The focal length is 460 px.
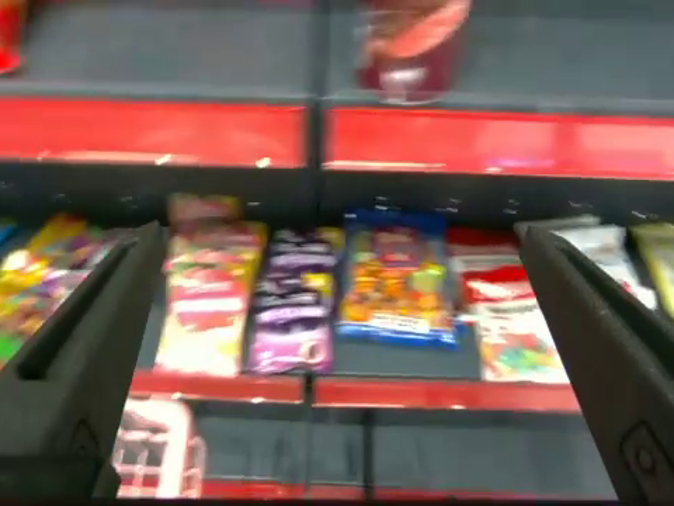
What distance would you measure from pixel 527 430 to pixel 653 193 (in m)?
0.527

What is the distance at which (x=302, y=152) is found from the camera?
0.299 m

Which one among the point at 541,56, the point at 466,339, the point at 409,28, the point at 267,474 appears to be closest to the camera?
the point at 409,28

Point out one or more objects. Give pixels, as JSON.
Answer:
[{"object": "pale wire grid", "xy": [166, 450]}]

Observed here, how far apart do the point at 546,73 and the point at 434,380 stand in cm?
41.5

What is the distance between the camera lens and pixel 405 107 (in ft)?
0.954

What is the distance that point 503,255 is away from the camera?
28.58 inches

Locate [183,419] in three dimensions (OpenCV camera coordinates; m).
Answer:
(-0.124, 0.135, 0.357)

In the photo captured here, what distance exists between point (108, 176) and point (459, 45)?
1.895 ft

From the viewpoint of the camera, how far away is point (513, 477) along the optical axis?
0.915 m

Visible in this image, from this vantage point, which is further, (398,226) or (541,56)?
(398,226)

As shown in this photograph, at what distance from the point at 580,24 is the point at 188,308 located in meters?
0.539

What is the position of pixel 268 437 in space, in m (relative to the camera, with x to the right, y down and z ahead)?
(-0.139, 0.379, 0.915)

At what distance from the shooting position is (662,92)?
30.7 centimetres

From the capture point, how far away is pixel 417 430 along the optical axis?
951 mm

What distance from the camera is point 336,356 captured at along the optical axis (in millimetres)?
618

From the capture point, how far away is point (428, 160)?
30.4 centimetres

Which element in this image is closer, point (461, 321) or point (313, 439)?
point (461, 321)
